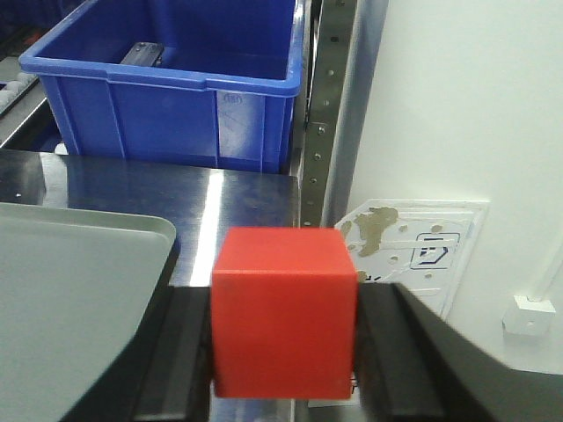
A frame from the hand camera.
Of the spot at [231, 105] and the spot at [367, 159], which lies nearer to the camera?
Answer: The spot at [231, 105].
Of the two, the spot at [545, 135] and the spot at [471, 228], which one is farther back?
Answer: The spot at [471, 228].
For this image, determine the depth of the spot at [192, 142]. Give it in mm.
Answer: Approx. 602 millimetres.
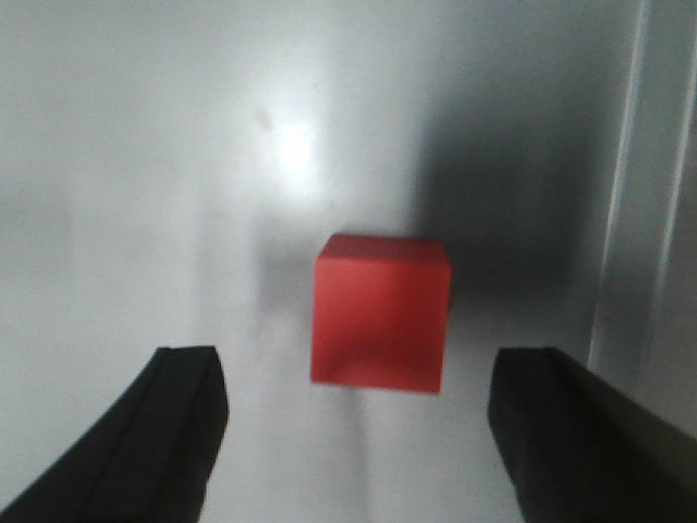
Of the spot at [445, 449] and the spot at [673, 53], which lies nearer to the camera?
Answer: The spot at [673, 53].
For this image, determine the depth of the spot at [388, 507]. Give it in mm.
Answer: Approx. 194 millimetres.
